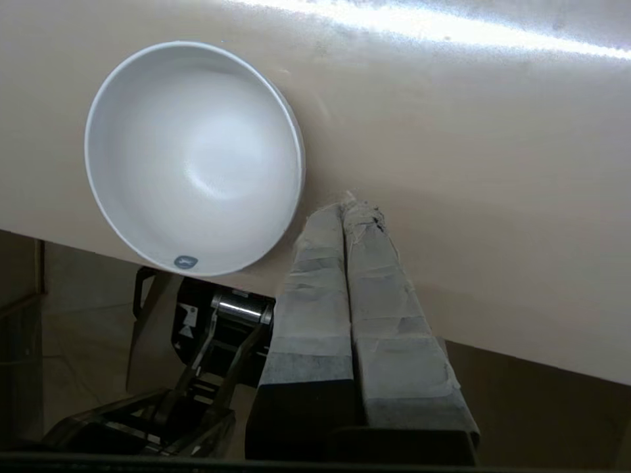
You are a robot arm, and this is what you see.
What distance separates pixel (225, 169) from the camera?
a: 521 millimetres b: 251 millimetres
b
What distance separates pixel (225, 169) from pixel (95, 294)?
a: 942 millimetres b: 1326 millimetres c: 1868 millimetres d: 669 millimetres
b
Which is closer to the camera if you compare pixel (212, 205) and pixel (103, 346)?
a: pixel (212, 205) b: pixel (103, 346)
a
